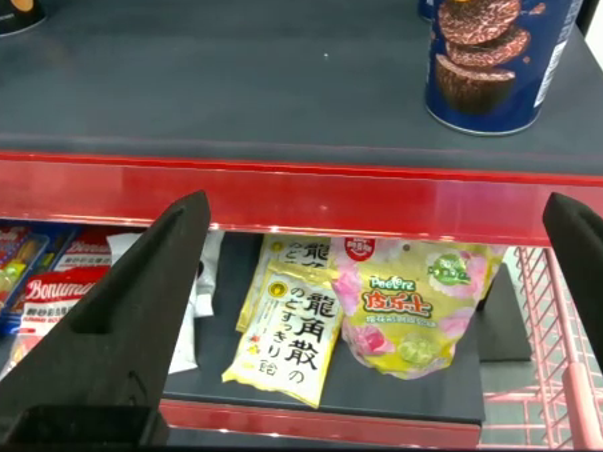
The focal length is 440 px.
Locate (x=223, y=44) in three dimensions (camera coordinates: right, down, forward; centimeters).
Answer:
(-5.7, -13.3, 32.6)

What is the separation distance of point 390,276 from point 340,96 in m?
0.266

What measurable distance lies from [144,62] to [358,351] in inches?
16.47

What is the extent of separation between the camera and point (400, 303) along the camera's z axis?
19.28 inches

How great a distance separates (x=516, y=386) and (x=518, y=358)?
68 mm

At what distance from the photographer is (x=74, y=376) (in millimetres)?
74

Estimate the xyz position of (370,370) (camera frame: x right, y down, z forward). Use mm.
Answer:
(92, 193, 581)

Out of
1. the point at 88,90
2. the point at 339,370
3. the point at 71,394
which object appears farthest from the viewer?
the point at 339,370

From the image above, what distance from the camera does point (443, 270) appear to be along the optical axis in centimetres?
45.4

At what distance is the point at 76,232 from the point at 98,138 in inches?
23.25

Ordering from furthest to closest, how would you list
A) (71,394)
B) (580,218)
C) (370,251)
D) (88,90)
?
(370,251) > (88,90) > (580,218) > (71,394)

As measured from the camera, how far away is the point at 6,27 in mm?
359

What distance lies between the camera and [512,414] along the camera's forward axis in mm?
977

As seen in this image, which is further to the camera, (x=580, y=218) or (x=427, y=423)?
(x=427, y=423)

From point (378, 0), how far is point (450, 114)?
0.199m

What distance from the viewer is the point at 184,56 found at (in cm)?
31.6

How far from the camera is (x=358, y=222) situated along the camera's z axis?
0.236m

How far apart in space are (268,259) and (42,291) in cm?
32.8

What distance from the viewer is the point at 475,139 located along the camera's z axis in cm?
22.5

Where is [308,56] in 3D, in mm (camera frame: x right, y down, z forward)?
(5, -117, 303)

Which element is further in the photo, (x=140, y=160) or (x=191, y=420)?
(x=191, y=420)

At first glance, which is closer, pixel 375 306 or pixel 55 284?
pixel 375 306

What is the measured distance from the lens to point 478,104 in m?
0.215
